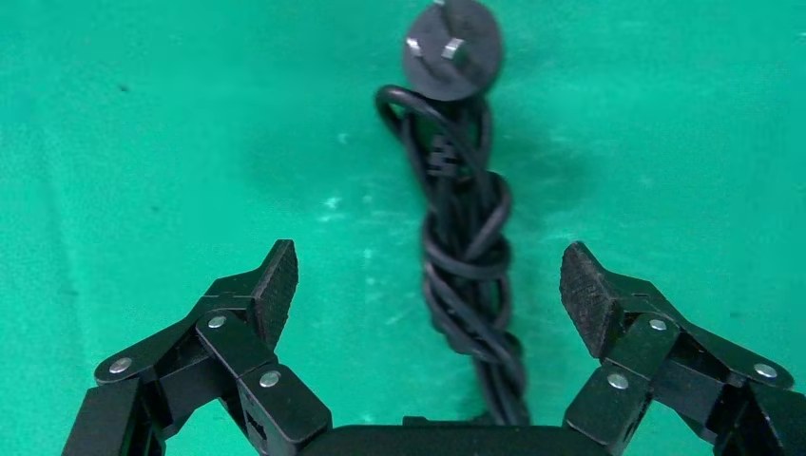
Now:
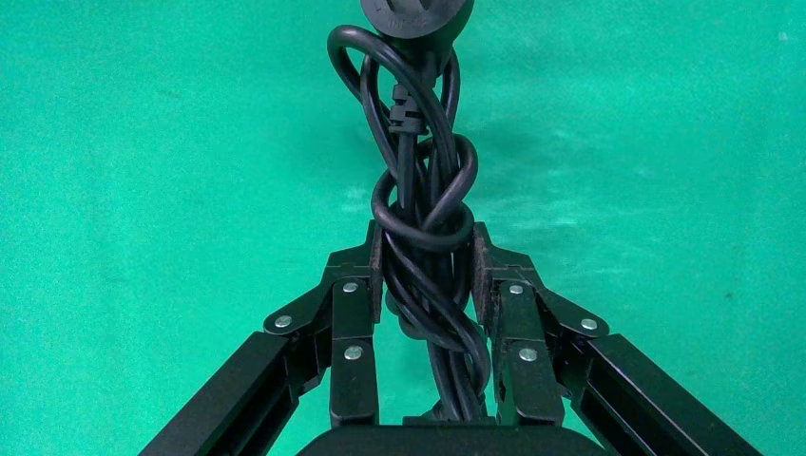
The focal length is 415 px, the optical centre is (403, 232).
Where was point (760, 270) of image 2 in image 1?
[770, 288]
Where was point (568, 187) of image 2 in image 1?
[567, 198]
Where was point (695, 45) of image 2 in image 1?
[707, 43]
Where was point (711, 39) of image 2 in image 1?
[725, 37]
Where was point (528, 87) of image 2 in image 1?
[524, 88]
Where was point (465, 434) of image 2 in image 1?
on the gripper
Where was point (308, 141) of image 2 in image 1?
[280, 144]
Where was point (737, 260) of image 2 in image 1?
[745, 278]
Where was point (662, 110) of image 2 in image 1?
[669, 115]
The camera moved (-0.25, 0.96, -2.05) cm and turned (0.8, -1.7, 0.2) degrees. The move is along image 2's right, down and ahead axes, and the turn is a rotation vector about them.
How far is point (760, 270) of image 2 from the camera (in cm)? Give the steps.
Same point in image 1: (770, 288)
Lens distortion: small
Corrected for the turn = (770, 288) rotated by (-0.8, 1.7, -0.2) degrees = (794, 294)
Shift in x = 794 − 760 = 34 px
Pixels from centre = 794 − 403 = 391 px
Depth = (focal length × move right − pixels from centre × move ahead) / shift = (415 × (-0.25) − 391 × (-2.05)) / 34 = (-103.75 − (-801.55)) / 34 = 697.8 / 34 = 20.5 cm
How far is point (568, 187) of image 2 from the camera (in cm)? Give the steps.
Same point in image 1: (567, 198)
Lens distortion: small
Corrected for the turn = (567, 198) rotated by (-0.8, 1.7, -0.2) degrees = (581, 203)
Shift in y = 203 − 187 = 16 px
Pixels from centre = 203 − 232 = -29 px
Depth = (focal length × move down − pixels from centre × move ahead) / shift = (415 × 0.96 − (-29) × (-2.05)) / 16 = (398.4 − 59.45) / 16 = 338.95 / 16 = 21.2 cm
